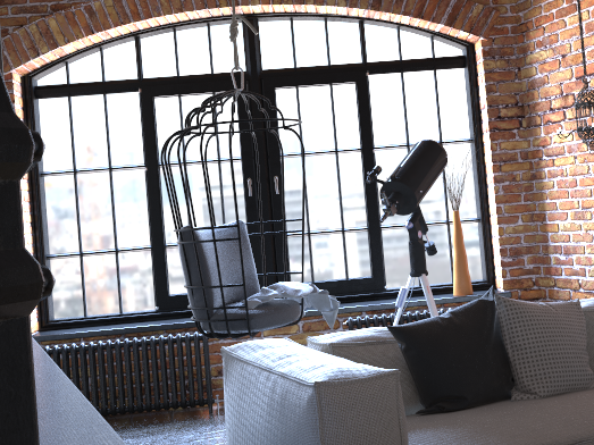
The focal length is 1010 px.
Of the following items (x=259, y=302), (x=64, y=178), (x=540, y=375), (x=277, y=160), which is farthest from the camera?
(x=64, y=178)

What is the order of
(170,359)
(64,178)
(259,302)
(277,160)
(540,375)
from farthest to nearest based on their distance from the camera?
(64,178) > (277,160) > (170,359) > (259,302) > (540,375)

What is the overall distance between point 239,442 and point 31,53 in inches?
140

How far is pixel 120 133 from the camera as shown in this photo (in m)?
43.6

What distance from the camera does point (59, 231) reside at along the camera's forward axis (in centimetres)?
4306

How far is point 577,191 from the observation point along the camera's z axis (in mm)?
5790

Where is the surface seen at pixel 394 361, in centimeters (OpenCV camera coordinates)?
(35, 50, 361)

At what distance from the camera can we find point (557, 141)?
594cm

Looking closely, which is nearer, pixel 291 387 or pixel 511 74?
pixel 291 387

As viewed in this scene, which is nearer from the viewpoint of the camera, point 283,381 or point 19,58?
point 283,381

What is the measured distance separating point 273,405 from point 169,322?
10.5ft

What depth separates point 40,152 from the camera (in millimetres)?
249

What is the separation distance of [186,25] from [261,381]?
12.1ft

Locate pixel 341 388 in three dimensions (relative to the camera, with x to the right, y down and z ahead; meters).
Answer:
(0.12, 0.46, 2.80)

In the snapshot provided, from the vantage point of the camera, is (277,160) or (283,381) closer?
(283,381)

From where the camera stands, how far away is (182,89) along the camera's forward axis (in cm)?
648

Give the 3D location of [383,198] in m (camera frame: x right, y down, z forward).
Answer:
(0.45, -0.13, 5.23)

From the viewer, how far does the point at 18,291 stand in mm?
236

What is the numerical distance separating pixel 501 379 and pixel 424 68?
133 inches

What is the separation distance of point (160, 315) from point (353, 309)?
4.02ft

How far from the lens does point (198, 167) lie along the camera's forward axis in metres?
44.0

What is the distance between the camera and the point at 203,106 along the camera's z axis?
15.4 feet

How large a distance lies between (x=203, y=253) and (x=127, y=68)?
131ft
